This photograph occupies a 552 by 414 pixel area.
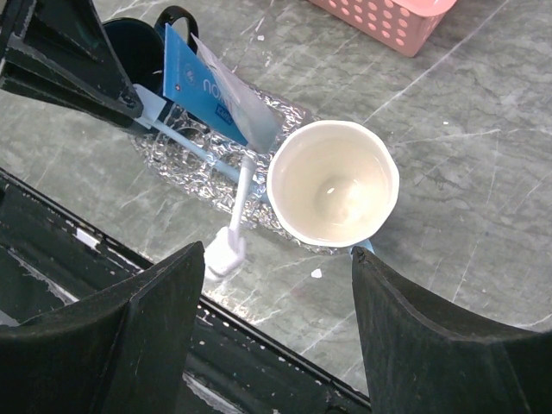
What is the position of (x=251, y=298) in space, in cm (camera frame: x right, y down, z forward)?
(-2.3, 8.7, 35.6)

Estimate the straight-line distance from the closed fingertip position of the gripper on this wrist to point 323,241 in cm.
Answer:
8.9

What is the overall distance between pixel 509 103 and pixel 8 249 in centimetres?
52.8

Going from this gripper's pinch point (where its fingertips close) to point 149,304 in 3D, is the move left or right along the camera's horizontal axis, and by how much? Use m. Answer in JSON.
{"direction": "left", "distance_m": 0.031}

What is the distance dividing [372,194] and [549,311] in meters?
0.192

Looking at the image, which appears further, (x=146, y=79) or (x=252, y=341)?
(x=146, y=79)

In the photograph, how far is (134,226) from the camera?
0.390 meters

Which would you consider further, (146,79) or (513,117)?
(146,79)

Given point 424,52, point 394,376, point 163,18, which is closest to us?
point 394,376

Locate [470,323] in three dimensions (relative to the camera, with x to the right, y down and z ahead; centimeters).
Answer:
(3.8, 2.2, 7.1)

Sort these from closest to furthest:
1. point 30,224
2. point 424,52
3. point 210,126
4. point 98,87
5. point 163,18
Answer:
point 98,87
point 210,126
point 163,18
point 424,52
point 30,224

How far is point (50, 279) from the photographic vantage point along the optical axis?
0.400m

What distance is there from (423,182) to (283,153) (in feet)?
0.518

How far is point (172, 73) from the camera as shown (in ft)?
0.776

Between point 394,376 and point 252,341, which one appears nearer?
point 394,376

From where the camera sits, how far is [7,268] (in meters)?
0.410

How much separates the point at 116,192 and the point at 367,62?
0.289 meters

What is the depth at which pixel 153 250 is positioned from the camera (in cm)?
38.3

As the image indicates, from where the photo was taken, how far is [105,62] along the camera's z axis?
24.6cm

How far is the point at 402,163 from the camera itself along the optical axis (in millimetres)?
341

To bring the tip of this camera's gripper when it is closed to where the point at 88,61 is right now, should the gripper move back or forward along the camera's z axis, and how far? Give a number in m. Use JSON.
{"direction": "forward", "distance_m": 0.089}

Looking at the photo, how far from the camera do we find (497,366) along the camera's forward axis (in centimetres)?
4.6

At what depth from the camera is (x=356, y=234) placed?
23.6 centimetres

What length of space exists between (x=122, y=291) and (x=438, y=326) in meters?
0.075

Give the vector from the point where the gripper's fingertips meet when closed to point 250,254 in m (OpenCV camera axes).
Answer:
(-0.024, 0.028, 0.212)

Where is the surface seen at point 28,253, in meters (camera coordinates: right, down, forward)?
(-0.267, 0.050, 0.410)

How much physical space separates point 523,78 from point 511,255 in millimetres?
160
